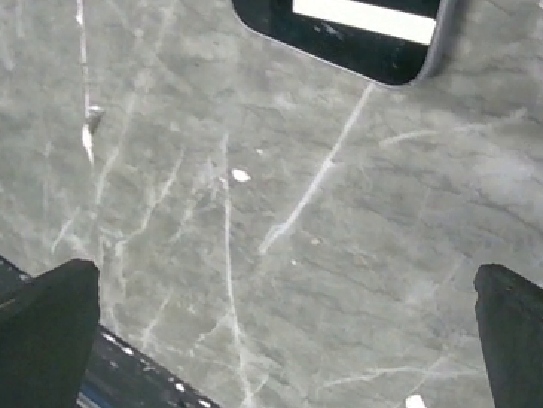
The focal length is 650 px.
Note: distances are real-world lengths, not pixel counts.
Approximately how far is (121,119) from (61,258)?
0.374ft

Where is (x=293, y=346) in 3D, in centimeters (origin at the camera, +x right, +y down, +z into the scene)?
(1.0, 5.8, 26.5)

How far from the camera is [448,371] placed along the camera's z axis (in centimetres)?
22.0

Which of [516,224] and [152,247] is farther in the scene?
[152,247]

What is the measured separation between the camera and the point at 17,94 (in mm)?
312

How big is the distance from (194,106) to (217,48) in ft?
0.090

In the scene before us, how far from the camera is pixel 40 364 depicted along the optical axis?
4.76 inches

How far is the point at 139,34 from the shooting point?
0.244 metres

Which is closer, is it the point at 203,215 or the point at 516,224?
the point at 516,224

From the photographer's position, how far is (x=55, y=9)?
0.268m

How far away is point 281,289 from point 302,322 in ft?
0.051

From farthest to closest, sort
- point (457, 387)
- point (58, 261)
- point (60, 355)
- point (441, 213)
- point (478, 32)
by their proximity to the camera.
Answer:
point (58, 261) → point (457, 387) → point (441, 213) → point (478, 32) → point (60, 355)

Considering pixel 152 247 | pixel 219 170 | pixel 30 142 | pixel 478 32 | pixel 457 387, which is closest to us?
pixel 478 32

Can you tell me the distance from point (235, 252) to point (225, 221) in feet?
0.046

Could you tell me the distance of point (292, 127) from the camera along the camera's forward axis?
0.714 feet

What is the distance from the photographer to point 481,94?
0.172m

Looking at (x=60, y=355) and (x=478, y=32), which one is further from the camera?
(x=478, y=32)

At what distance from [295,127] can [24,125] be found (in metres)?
0.164

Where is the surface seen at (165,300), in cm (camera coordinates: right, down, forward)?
(-4.9, 4.5, 30.7)

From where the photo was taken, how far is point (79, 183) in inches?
12.26

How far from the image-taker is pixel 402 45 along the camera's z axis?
0.566ft

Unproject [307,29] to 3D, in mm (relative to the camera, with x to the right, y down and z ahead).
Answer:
(11, -51, 189)

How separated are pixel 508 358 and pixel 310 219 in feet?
0.379
